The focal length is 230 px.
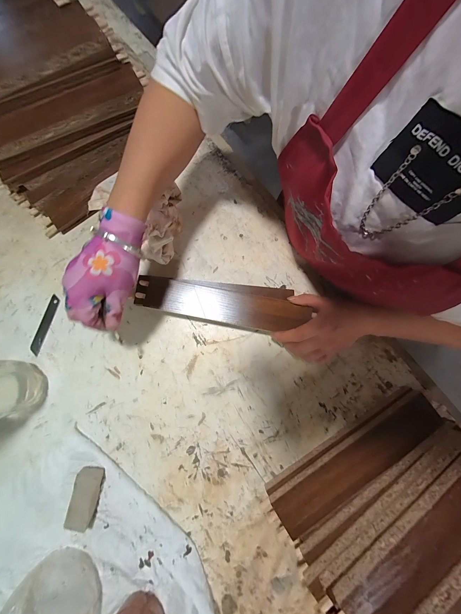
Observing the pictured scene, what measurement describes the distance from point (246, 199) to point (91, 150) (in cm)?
27.9

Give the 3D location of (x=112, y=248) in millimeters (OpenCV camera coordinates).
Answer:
(-127, -64, 244)

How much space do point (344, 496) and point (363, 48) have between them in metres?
0.45

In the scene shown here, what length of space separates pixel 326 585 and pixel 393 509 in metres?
0.11

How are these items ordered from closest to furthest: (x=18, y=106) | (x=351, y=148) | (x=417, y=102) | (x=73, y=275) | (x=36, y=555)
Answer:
(x=417, y=102), (x=351, y=148), (x=73, y=275), (x=36, y=555), (x=18, y=106)

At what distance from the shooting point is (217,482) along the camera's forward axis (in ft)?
1.11

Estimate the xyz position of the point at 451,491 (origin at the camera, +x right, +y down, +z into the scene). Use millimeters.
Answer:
(238, 199, 262)

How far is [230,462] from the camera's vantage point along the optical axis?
0.34 m

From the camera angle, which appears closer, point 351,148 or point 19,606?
point 351,148

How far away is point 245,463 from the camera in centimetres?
34.5

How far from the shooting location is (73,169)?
15.42 inches

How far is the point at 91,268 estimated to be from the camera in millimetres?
239

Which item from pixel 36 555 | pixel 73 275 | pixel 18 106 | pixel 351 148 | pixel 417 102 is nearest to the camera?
pixel 417 102

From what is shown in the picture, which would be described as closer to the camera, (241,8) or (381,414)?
(241,8)

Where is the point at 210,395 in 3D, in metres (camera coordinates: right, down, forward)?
(-0.031, 0.137, 0.361)

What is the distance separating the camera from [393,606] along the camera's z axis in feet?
0.81

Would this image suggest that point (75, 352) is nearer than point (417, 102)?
No

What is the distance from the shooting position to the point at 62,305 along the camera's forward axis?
0.39 m

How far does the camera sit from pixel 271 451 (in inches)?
13.80

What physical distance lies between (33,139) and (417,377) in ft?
2.33

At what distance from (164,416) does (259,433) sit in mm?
146

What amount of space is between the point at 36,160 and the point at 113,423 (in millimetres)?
438

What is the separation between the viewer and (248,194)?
0.43m
